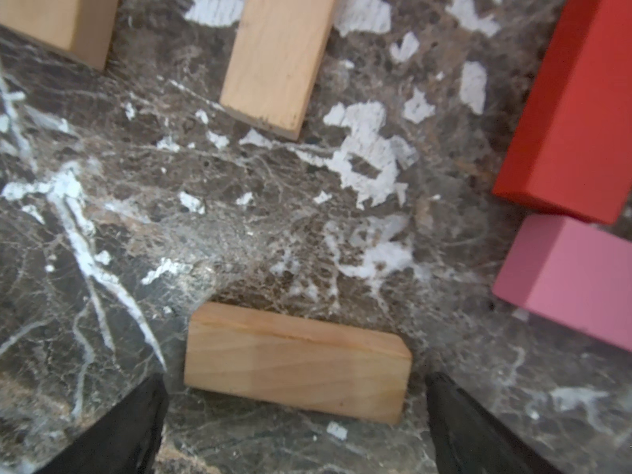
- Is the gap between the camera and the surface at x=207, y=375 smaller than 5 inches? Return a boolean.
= true
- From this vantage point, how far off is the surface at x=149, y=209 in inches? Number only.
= 3.7
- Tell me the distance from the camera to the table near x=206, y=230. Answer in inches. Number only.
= 3.8
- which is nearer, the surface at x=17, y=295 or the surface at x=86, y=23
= surface at x=86, y=23
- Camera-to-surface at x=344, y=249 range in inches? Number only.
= 3.9
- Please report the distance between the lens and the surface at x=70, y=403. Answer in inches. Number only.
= 4.1
